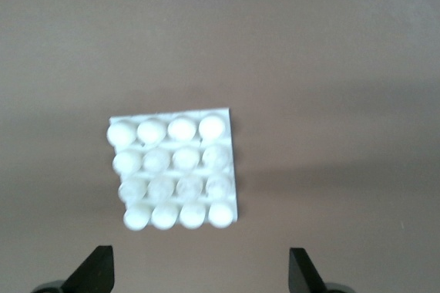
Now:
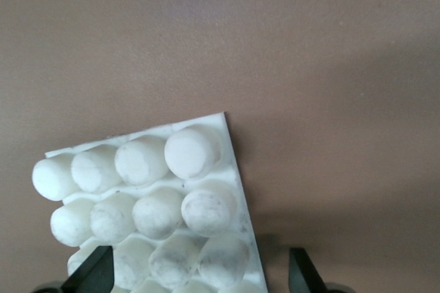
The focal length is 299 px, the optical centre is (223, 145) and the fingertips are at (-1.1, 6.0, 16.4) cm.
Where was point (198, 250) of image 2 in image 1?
[202, 182]
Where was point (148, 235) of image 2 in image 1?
[181, 170]
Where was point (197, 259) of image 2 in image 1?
[203, 186]
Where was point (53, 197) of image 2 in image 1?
[121, 144]
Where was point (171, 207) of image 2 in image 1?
[195, 156]
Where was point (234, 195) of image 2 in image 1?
[229, 152]
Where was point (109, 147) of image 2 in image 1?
[159, 119]
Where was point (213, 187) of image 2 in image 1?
[220, 147]
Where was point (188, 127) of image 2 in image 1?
[213, 114]
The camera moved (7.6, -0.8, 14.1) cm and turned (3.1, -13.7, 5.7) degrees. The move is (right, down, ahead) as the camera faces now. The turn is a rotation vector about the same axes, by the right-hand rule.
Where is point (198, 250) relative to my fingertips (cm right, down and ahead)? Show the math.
Same point in image 1: (202, 182)
Lens distortion: small
Without the rotation = (202, 182) rotated by (-3.1, 13.7, -5.7) degrees = (279, 198)
Disparity in x = 279 - 198 = 81 px
Pixels from centre = 279 - 223 = 56 px
Depth = (focal length × move right - pixels from centre × move ahead) / disparity = (299 × 7.6 - 56 × 14.1) / 81 = (2272.4 - 789.6) / 81 = 1482.8 / 81 = 18.3 cm
Right of the camera = (x - centre x) × depth / focal length = (198 - 223) × 18.3 / 299 = -1.5 cm
Down from the camera = (y - centre y) × depth / focal length = (250 - 145) × 18.3 / 299 = 6.4 cm
Offset = (right, down, depth) - fingertips = (-1.5, 6.4, 18.3) - (-1.1, 6.0, 16.4) = (-0.4, 0.4, 1.9) cm
If I closed now, would that point be between the fingertips? no
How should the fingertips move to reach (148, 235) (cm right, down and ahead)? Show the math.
Same point in image 1: (181, 170)
Lens distortion: small
Without the rotation = (181, 170) rotated by (-3.1, 13.7, -5.7) degrees = (256, 187)
Disparity in x = 256 - 148 = 108 px
Pixels from centre = 256 - 223 = 33 px
Depth = (focal length × move right - pixels from centre × move ahead) / disparity = (299 × 7.6 - 33 × 14.1) / 108 = (2272.4 - 465.3) / 108 = 1807.1 / 108 = 16.7 cm
Right of the camera = (x - centre x) × depth / focal length = (148 - 223) × 16.7 / 299 = -4.2 cm
Down from the camera = (y - centre y) × depth / focal length = (235 - 145) × 16.7 / 299 = 5.0 cm
Offset = (right, down, depth) - fingertips = (-4.2, 5.0, 16.7) - (-1.1, 6.0, 16.4) = (-3.1, -1.0, 0.3) cm
If I closed now, would that point be between the fingertips? maybe
